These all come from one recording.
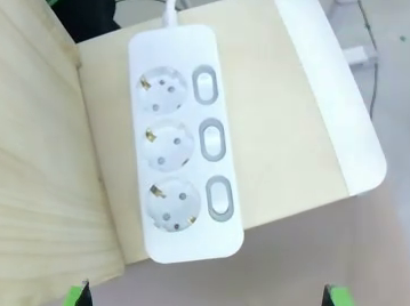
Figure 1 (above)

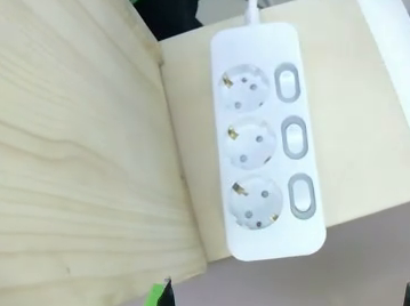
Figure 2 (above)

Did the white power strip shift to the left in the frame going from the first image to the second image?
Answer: No
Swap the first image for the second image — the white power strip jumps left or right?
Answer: Right
